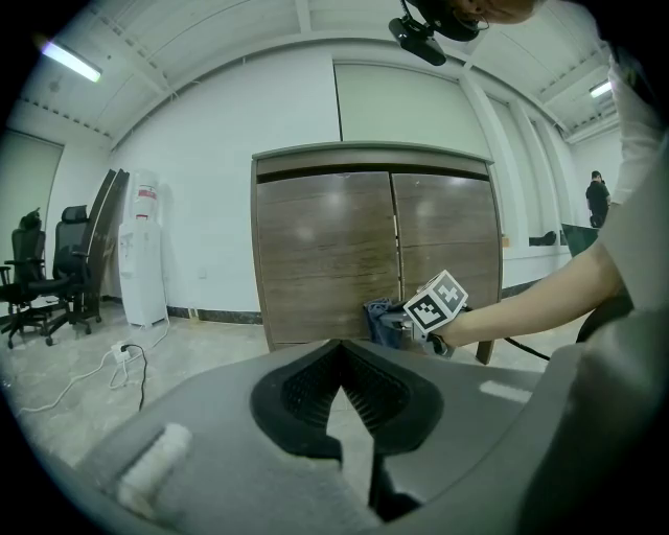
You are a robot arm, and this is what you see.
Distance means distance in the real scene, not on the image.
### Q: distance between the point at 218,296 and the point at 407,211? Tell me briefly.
They're about 48 in apart.

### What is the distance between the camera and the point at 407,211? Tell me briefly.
Around 15 in.

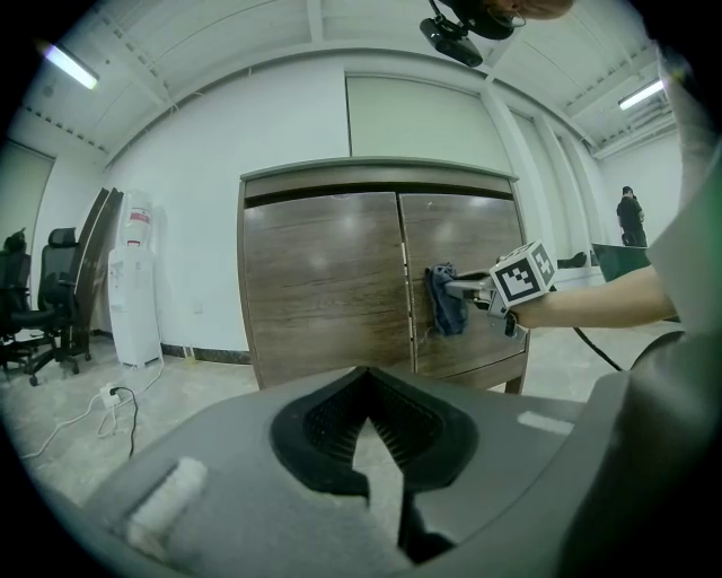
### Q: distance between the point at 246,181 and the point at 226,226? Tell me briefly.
They're about 30 in apart.

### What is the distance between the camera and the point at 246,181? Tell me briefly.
Around 13 in.

